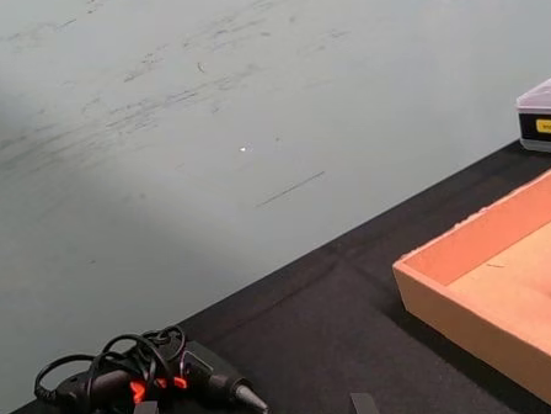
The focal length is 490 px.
> Is it more than 200 mm from the camera to the point at 337,391?
Yes.
> Where along the depth axis is the point at 209,375, counting from the camera, in millimeters?
Around 314 mm.
> For this image, determine the depth of the point at 483,89. (Unit: millimeters)
Around 824 mm.
